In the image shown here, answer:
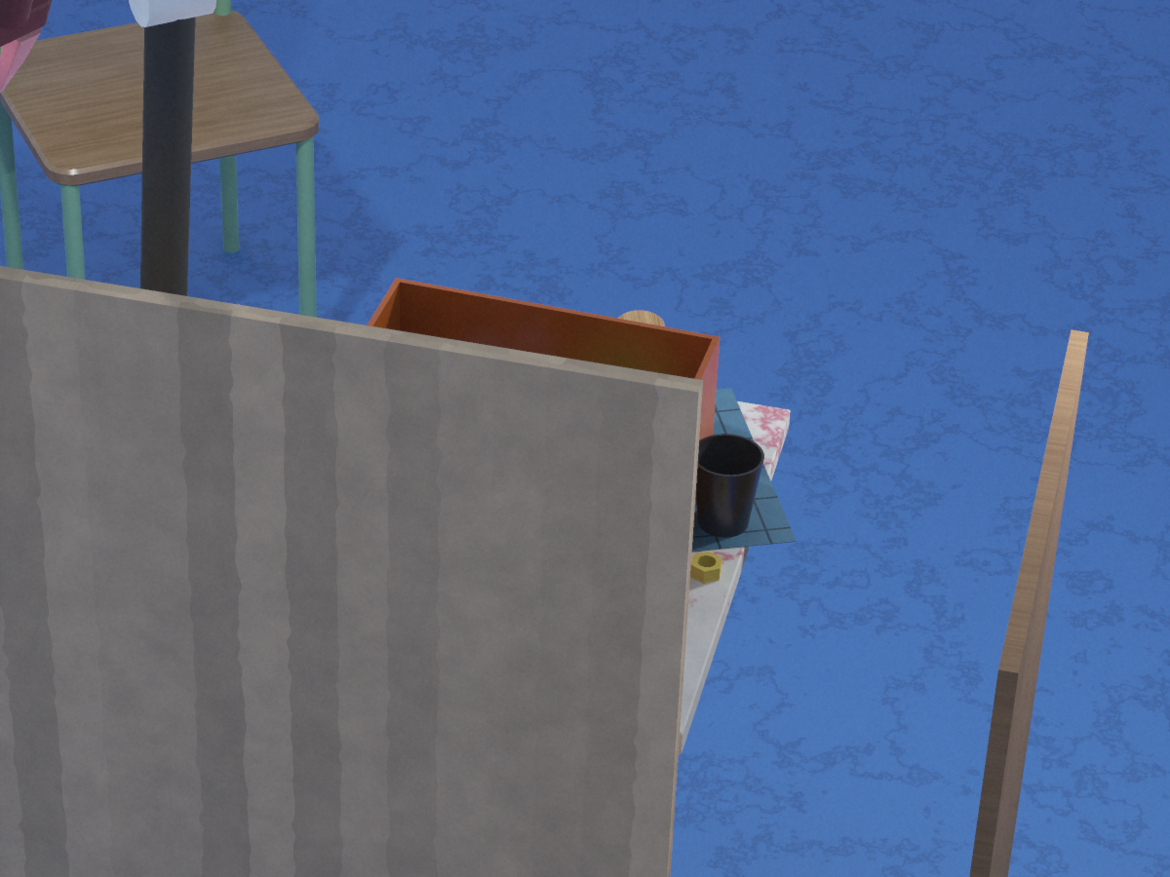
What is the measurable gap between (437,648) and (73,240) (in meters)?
1.948

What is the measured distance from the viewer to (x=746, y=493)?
11.700ft

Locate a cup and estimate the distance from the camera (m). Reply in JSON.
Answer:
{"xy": [726, 483], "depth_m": 3.547}

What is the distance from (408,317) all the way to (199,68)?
1583 millimetres

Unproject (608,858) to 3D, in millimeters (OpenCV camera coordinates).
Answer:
(24, 430, 3322)

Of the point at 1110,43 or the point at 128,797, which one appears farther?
the point at 1110,43

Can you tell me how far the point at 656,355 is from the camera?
3.652 metres

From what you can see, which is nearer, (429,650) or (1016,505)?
(429,650)

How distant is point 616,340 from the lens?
3.656 metres

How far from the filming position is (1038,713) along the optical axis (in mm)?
4666

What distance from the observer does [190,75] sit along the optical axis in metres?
3.092

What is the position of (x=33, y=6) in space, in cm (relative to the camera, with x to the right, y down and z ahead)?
(-60.8, -47.7, 358.1)

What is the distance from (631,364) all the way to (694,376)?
74 mm

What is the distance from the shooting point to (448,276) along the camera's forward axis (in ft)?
18.224

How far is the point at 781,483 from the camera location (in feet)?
16.729

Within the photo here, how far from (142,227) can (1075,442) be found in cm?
235.0

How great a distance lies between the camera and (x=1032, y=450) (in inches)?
204.50

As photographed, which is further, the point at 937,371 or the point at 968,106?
the point at 968,106
